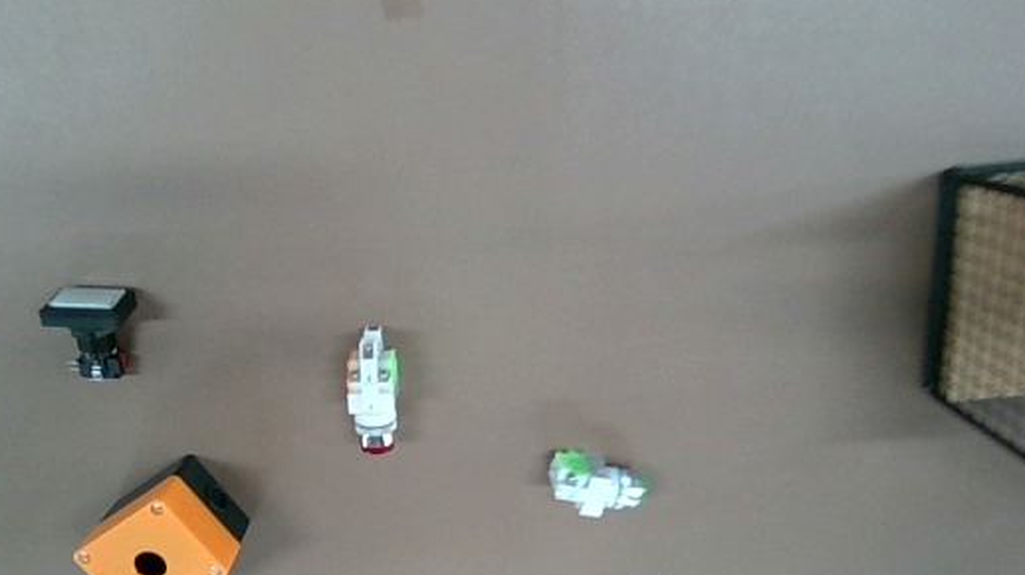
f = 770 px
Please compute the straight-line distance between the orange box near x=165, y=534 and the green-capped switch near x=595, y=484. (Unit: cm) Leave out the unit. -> 28.1
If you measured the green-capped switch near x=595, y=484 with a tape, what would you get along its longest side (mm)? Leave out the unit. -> 66
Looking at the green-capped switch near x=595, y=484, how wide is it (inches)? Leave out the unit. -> 1.5
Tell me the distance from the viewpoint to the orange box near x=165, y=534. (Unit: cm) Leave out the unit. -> 48.9
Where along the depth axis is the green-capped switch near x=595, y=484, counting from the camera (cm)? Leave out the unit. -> 51.3
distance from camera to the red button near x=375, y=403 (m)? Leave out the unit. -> 0.495
